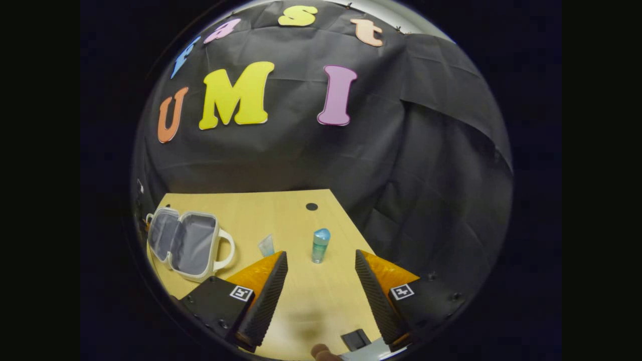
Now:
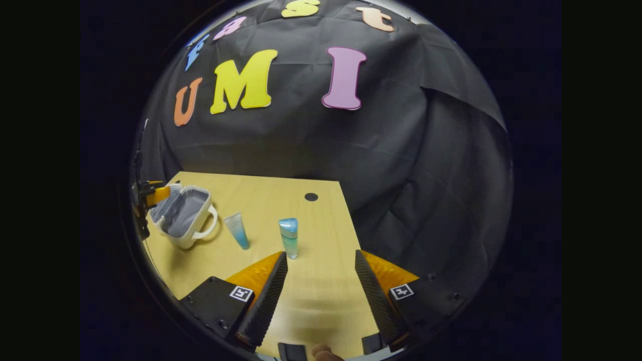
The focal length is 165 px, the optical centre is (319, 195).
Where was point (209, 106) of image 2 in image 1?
[198, 120]
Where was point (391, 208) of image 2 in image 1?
[376, 206]
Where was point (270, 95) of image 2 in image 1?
[266, 111]
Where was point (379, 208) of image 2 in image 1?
[365, 209]
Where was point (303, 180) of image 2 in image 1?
[299, 191]
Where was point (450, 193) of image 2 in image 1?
[429, 190]
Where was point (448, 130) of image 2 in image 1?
[424, 137]
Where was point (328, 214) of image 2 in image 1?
[329, 221]
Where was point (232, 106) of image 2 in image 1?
[225, 122]
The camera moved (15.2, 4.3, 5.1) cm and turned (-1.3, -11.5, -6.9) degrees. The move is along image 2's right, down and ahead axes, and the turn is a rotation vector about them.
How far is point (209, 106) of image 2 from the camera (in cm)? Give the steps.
In image 1: (198, 120)
Lens distortion: too large to triangulate
Depth by eye ≈ 53.8 cm
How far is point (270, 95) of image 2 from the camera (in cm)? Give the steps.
In image 1: (266, 111)
Lens distortion: too large to triangulate
Depth by eye ≈ 56.2 cm
